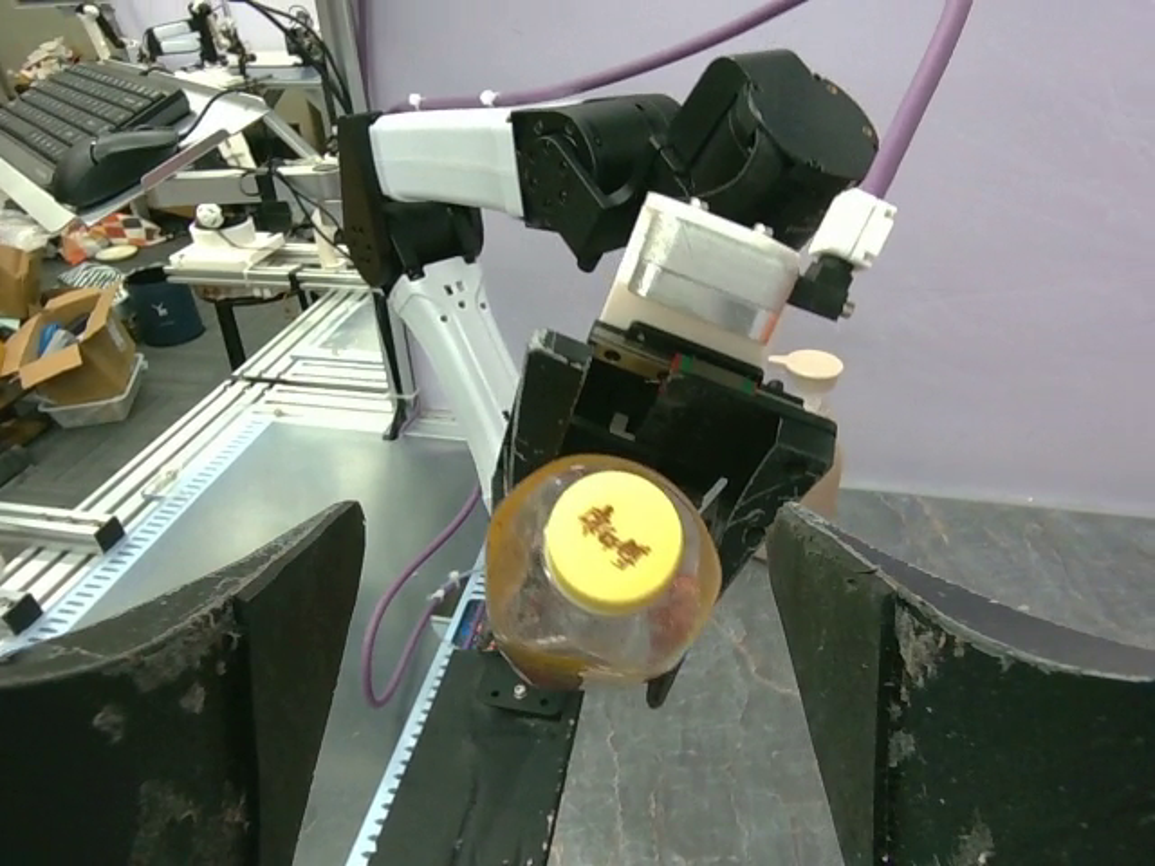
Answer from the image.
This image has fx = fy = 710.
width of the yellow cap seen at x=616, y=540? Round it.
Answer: 3 cm
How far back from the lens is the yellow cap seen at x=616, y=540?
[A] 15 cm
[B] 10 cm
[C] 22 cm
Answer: A
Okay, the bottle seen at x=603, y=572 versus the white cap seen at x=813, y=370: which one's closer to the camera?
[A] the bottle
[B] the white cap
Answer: A
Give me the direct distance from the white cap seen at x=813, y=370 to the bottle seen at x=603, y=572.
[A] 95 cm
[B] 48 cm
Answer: B
